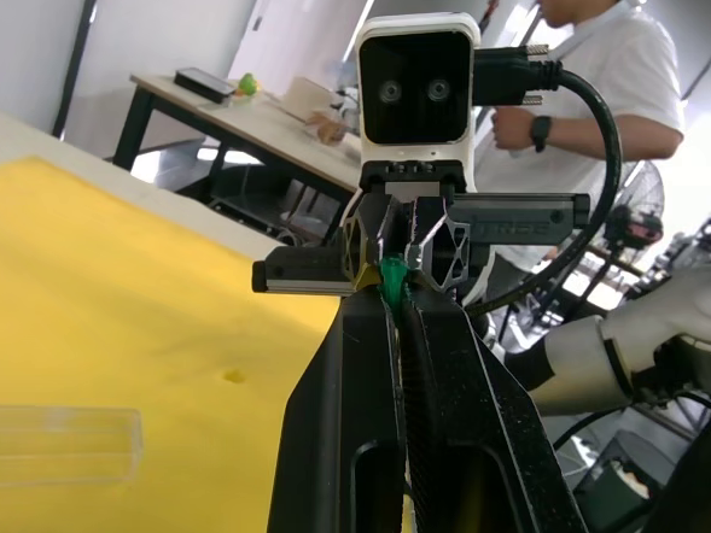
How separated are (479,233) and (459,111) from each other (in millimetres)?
49

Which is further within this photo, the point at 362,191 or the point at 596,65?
the point at 596,65

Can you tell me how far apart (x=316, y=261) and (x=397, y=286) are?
4.09 inches

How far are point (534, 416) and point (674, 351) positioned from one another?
0.950 feet

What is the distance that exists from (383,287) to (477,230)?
4.16 inches

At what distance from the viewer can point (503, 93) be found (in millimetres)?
178

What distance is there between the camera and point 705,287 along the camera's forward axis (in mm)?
285

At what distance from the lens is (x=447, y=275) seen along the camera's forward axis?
147 mm

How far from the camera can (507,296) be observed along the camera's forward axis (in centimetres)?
18.7

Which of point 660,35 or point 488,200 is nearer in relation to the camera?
point 488,200

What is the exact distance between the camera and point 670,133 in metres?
0.90

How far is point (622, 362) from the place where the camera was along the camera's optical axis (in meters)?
0.32

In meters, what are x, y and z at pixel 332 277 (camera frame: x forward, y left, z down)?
(0.194, 0.010, 0.004)

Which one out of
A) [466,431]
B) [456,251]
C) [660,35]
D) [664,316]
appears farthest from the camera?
[660,35]

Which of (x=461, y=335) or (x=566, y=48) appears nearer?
(x=461, y=335)

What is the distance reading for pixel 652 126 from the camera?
903mm

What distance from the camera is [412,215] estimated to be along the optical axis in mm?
154

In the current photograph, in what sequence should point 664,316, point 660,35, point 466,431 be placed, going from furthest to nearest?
1. point 660,35
2. point 664,316
3. point 466,431

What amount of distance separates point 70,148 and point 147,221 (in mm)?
223

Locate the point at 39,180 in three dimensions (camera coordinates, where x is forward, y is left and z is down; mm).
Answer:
(540, 374, -102)

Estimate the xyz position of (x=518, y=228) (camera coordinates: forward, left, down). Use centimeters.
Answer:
(19.0, -6.5, -1.6)

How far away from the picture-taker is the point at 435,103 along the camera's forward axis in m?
0.17
